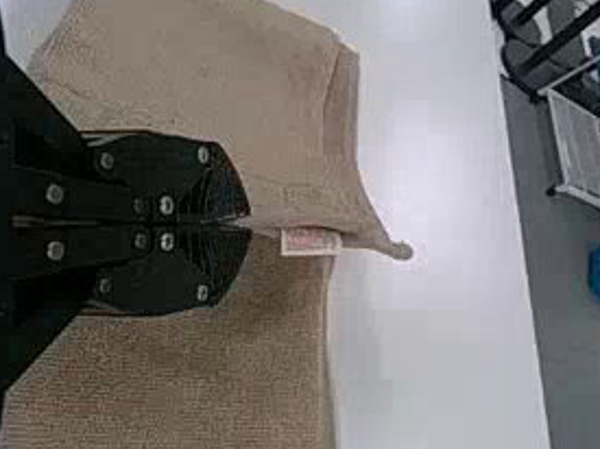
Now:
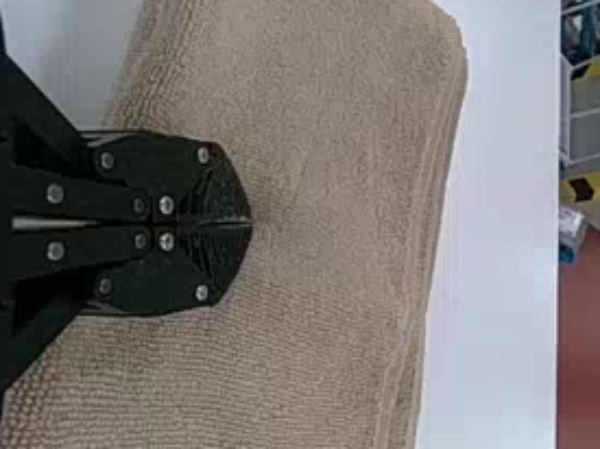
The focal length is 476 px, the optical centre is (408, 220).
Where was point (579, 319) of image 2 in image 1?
out of view
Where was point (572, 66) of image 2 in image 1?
[599, 118]
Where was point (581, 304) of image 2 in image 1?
out of view
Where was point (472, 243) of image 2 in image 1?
[415, 350]
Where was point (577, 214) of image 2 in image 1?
out of view
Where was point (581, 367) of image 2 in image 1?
out of view
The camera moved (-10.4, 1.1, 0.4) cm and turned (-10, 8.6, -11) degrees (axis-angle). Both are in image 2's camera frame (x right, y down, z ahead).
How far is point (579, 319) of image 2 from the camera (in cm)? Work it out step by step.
Match in image 1: out of view, so can't triangulate
Depth ≈ 231.6 cm
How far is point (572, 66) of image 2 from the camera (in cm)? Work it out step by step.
Match in image 1: (599, 118)
Lens distortion: small
Corrected for the turn = (599, 118) rotated by (10, -8.6, 11) degrees = (551, 67)
Disparity in x = 551 - 572 = -21 px
Pixels from centre = 551 - 408 = 143 px
Depth = (focal length * move right - pixels from centre * move ahead) / disparity = (476 * (-10.4) - 143 * 0.4) / (-21) = (-4950.4 - 57.2) / (-21) = -5007.6 / (-21) = 238.5 cm
